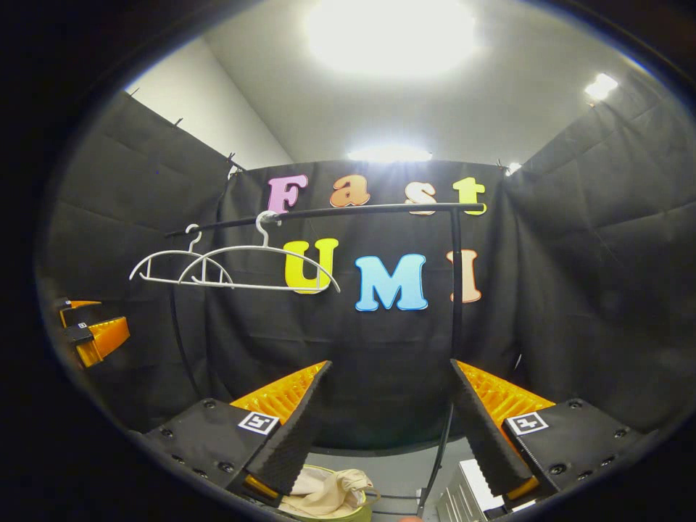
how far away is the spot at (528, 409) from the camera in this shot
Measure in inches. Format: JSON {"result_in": 2.3}
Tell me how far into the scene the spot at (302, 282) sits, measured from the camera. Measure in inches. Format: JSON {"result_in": 43.3}
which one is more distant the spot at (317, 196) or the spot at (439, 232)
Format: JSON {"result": "spot at (317, 196)"}
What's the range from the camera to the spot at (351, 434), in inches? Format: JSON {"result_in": 34.1}
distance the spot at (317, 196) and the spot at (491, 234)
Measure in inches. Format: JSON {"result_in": 38.1}
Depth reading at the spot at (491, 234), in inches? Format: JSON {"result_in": 39.3}
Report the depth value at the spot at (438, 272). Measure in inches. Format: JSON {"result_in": 39.5}
